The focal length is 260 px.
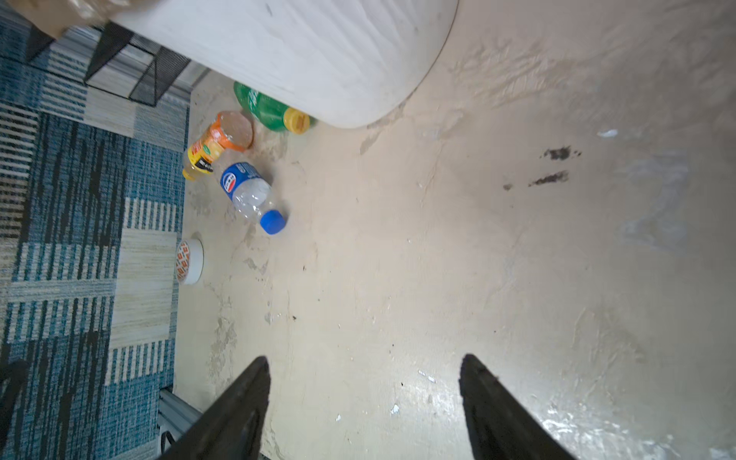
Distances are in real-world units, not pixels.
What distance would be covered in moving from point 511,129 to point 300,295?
294 millimetres

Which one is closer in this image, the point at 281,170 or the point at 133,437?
the point at 281,170

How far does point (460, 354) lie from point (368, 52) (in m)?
0.245

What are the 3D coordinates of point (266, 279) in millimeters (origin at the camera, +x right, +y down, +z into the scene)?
(-150, 75, 401)

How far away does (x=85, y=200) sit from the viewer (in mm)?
561

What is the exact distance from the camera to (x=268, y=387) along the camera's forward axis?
3.87 inches

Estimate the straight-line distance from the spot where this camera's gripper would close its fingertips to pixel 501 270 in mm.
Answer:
159

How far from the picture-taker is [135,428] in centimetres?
58.4

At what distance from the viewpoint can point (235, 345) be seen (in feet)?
1.438

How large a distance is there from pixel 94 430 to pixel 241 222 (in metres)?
0.532

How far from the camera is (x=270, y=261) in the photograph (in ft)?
1.306

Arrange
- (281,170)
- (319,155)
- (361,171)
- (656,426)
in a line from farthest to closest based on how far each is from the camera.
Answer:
(281,170), (319,155), (361,171), (656,426)

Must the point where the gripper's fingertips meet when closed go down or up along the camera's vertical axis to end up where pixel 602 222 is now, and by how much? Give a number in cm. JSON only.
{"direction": "up", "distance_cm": 5.4}

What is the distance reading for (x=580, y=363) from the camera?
172 mm

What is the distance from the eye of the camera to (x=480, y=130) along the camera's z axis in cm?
22.5

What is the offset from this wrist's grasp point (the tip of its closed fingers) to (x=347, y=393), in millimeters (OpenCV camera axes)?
(-16, 121, 192)

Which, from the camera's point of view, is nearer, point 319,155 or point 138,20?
point 138,20

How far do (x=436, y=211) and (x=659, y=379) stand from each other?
170mm

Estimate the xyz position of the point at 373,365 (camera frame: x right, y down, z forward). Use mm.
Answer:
(10, 134, 270)

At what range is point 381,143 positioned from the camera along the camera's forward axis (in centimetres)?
28.9

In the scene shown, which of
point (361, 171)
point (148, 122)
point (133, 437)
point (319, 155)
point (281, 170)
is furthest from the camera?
point (148, 122)

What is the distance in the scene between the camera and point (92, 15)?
0.466 feet

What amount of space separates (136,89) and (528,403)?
0.794 meters

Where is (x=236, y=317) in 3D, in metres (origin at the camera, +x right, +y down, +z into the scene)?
(-0.217, 0.145, 0.444)

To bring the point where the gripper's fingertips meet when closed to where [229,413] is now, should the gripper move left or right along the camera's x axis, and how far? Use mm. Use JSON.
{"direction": "left", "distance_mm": 35}

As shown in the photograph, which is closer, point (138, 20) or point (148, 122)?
point (138, 20)

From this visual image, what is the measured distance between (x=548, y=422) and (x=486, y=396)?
16.3 cm
